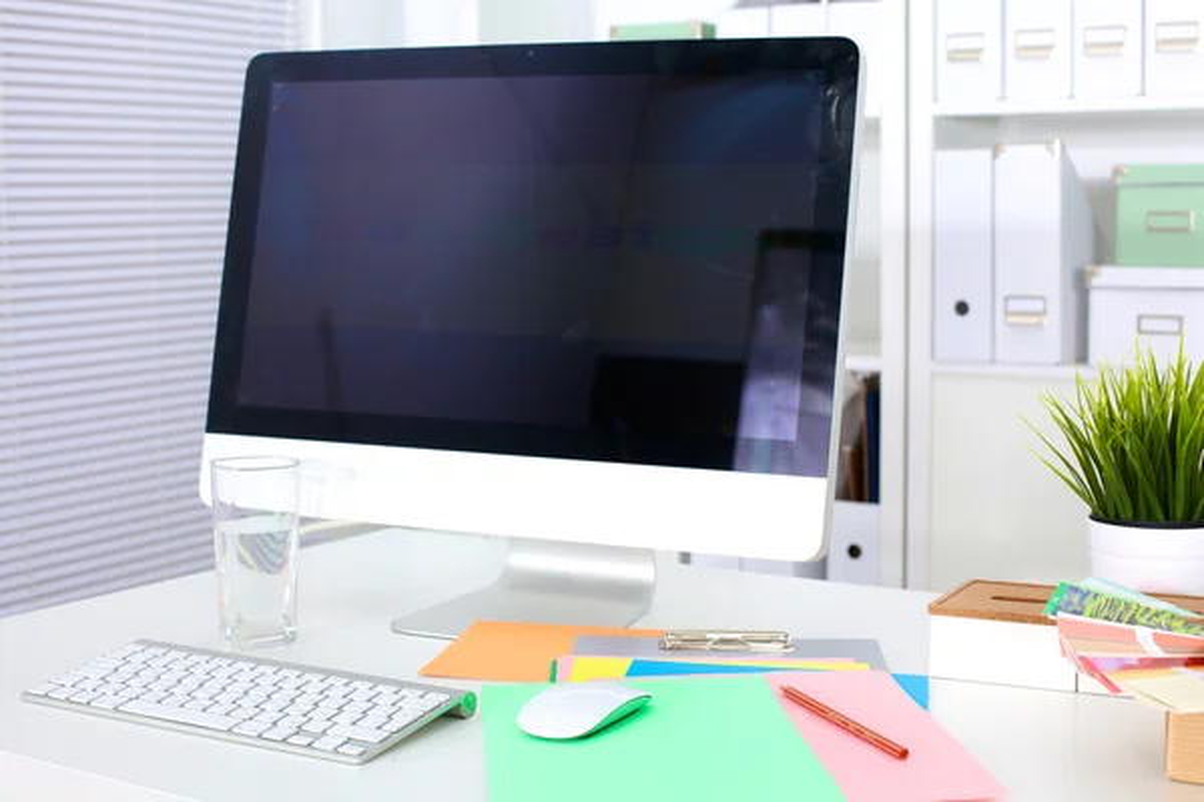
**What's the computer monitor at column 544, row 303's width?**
roughly 0.52 m

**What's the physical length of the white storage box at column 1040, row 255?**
roughly 0.29 m

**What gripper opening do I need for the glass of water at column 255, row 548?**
roughly 0.07 m

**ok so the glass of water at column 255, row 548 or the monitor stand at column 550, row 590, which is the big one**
the monitor stand

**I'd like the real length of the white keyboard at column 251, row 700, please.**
roughly 0.33 m

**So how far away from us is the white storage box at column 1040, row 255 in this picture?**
roughly 2.90 m

